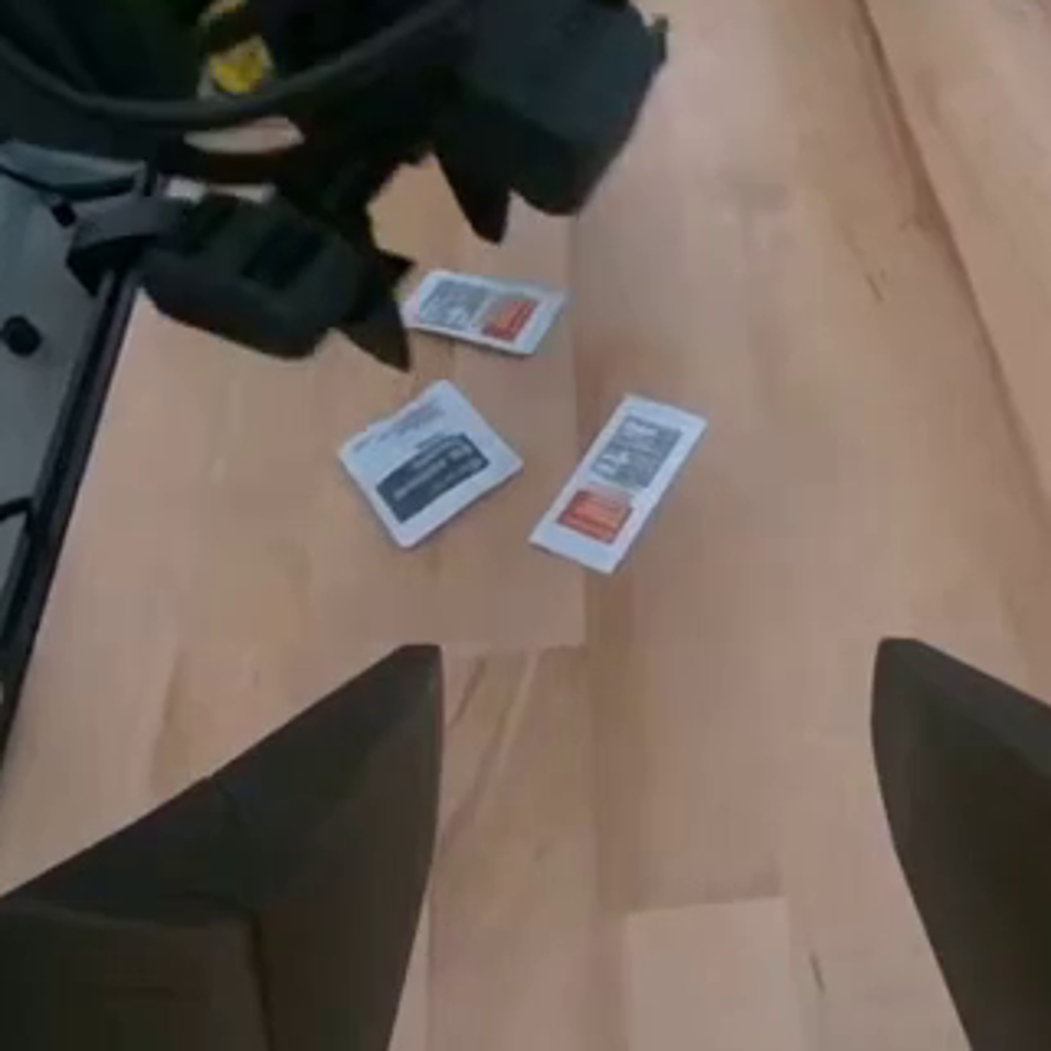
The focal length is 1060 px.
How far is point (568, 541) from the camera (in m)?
0.337
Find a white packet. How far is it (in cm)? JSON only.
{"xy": [427, 460], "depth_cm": 36.8}
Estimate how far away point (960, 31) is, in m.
0.441
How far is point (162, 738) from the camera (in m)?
0.330
